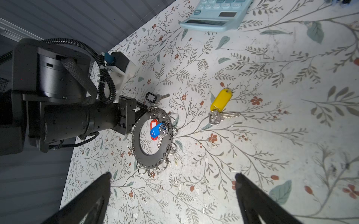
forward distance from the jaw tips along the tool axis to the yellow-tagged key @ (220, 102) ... 5.8 inches
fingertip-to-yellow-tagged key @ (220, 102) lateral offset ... Right by 3.5 inches
